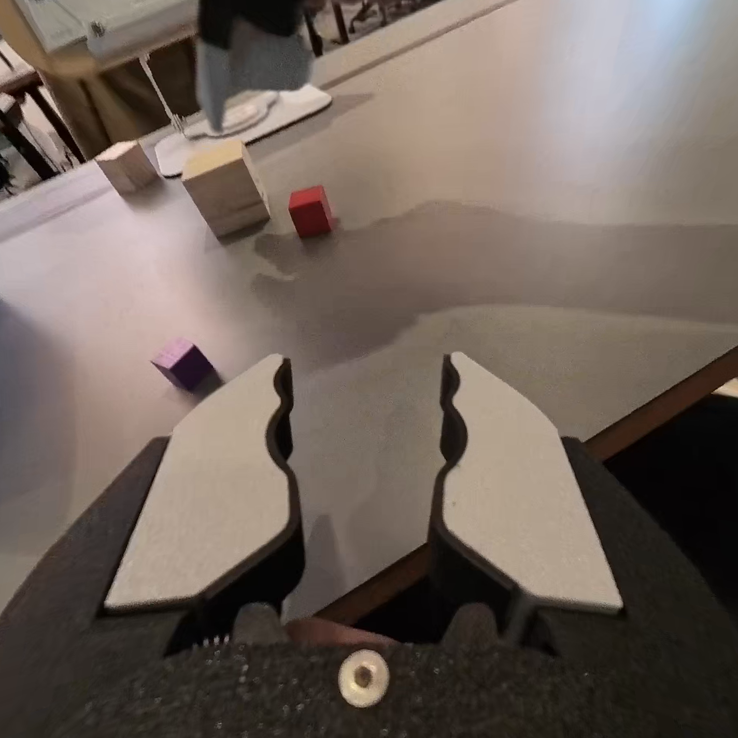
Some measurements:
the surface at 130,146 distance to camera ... 0.491 meters
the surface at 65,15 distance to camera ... 0.390 meters
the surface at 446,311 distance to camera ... 0.229 meters
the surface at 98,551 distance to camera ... 0.066 meters
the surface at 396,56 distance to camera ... 0.586 meters
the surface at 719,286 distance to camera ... 0.191 meters
